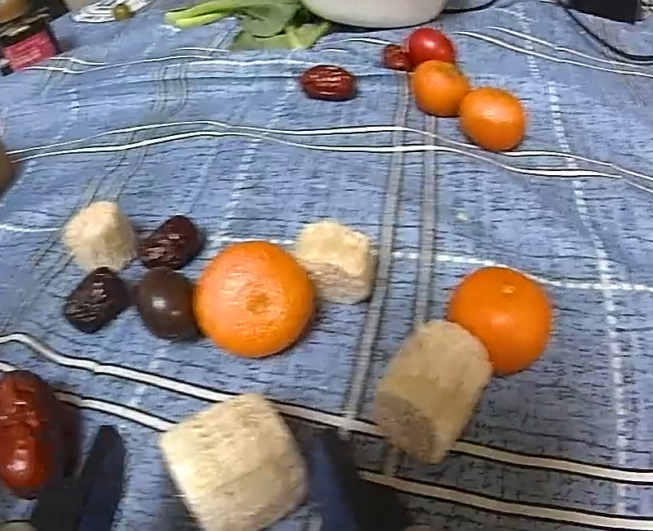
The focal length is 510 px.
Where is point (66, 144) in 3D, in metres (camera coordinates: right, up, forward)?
(-0.165, 0.083, 0.289)

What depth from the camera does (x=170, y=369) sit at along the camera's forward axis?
0.163 m

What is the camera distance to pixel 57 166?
0.896 ft

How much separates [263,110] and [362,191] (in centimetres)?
9.9

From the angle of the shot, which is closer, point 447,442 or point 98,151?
point 447,442

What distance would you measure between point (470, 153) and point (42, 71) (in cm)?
38.9

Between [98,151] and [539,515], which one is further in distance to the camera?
[98,151]

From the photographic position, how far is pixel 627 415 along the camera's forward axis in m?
0.135

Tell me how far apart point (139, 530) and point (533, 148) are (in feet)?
0.768

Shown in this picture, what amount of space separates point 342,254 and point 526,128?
148mm

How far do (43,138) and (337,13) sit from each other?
230 mm

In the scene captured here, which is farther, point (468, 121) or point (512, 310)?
point (468, 121)

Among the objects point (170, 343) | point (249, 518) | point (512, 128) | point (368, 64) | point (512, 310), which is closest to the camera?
point (249, 518)

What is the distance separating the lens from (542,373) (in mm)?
149

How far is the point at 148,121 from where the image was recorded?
0.949ft

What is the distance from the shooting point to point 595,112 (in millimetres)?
252

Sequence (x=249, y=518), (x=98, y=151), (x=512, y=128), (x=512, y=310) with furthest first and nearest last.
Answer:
1. (x=98, y=151)
2. (x=512, y=128)
3. (x=512, y=310)
4. (x=249, y=518)

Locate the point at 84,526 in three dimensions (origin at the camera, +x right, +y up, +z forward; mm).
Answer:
(-41, -46, 72)

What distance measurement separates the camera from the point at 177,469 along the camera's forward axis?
109 mm

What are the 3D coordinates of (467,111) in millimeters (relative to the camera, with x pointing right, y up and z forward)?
(71, 74, 231)

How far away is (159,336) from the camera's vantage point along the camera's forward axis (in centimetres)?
16.0

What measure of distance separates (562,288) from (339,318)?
0.278 ft

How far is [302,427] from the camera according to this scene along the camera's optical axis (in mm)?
145
